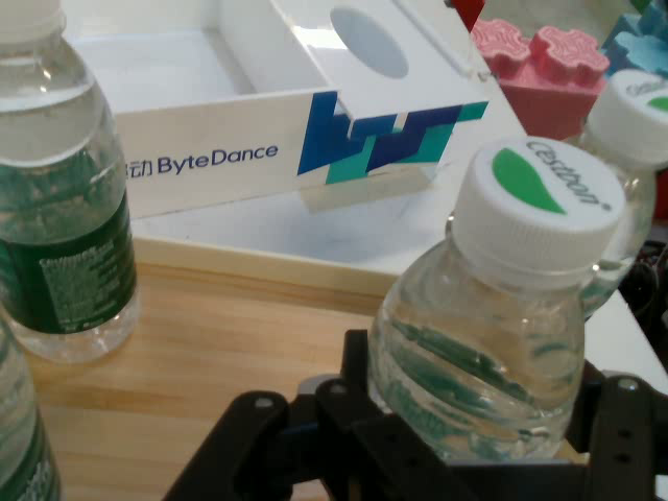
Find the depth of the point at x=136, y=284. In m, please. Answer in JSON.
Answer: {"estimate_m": 0.308}
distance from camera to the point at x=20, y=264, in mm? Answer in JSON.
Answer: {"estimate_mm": 245}
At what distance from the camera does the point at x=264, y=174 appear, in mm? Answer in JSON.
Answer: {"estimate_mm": 407}
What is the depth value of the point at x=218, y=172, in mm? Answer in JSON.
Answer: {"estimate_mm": 388}
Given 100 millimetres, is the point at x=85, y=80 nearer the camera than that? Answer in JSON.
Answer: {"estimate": false}
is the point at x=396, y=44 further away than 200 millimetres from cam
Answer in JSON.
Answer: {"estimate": true}
